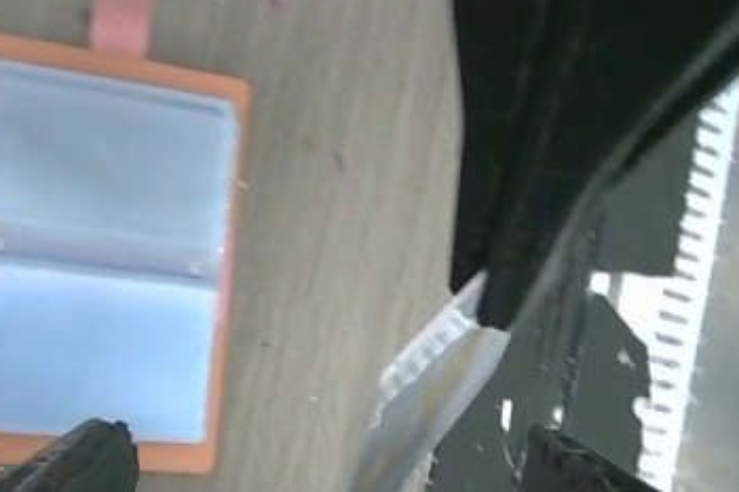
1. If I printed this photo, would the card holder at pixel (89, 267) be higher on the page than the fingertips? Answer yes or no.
Yes
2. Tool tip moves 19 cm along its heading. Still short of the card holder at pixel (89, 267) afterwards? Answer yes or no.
No
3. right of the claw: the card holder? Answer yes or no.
No
